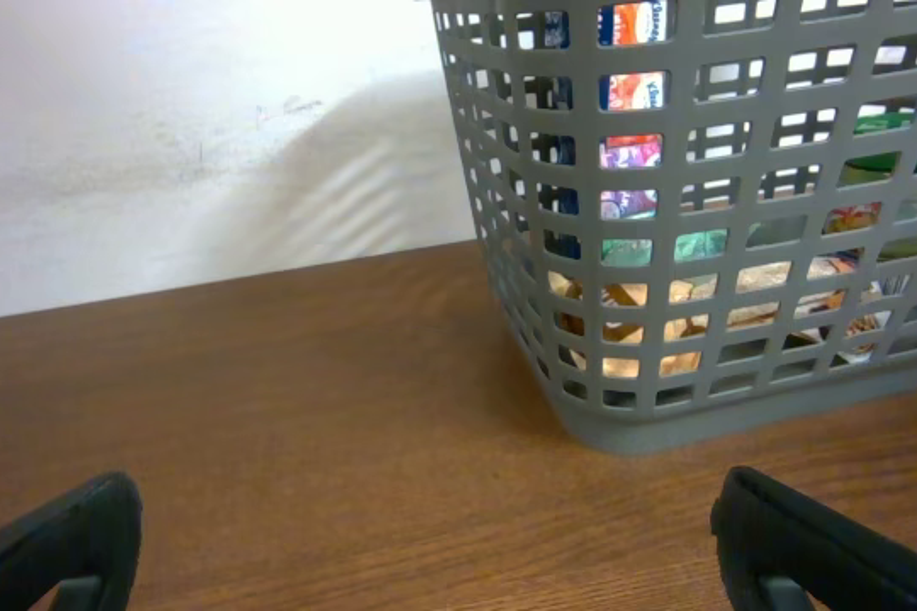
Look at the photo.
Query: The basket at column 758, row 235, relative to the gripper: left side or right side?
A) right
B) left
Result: A) right
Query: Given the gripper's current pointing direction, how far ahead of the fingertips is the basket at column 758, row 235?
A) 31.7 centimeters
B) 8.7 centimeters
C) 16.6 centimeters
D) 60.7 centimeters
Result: C) 16.6 centimeters
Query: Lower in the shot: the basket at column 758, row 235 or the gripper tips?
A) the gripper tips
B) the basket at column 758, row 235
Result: A) the gripper tips
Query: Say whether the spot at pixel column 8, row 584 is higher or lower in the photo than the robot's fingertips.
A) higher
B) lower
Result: B) lower
